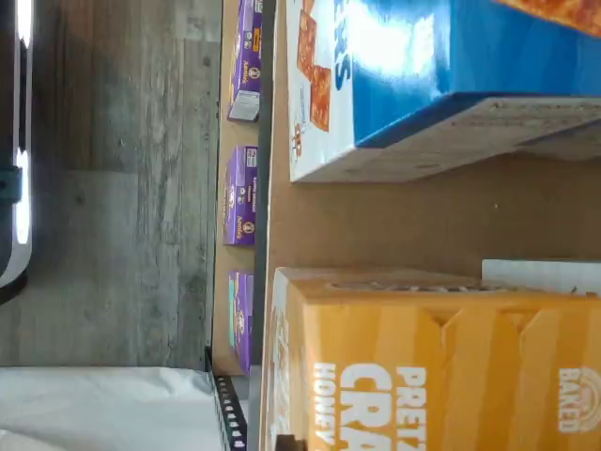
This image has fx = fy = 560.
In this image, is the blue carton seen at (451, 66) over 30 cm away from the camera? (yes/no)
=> no
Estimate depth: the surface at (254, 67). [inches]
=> 31 in
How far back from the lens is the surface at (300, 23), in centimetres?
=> 29 cm
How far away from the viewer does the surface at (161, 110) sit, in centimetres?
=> 102 cm
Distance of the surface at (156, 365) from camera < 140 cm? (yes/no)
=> yes
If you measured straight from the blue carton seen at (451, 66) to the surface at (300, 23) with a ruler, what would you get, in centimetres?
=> 17 cm
